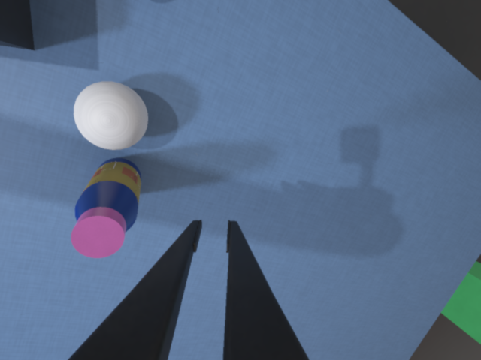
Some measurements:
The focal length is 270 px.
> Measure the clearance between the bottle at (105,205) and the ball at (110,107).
1.5 cm
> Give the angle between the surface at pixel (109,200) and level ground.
71°
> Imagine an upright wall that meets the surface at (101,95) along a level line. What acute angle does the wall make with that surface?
49°
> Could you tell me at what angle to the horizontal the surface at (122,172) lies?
90°
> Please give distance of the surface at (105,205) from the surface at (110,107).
7.5 cm
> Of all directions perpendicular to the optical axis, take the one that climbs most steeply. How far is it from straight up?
64°
